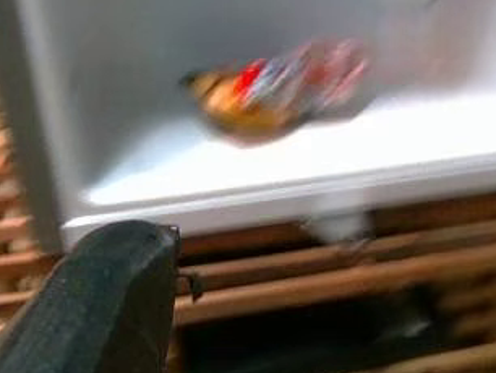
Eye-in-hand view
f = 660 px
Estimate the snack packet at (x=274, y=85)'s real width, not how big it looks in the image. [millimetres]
about 55 millimetres

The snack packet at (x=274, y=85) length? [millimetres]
about 134 millimetres

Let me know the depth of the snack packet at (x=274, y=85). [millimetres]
about 475 millimetres

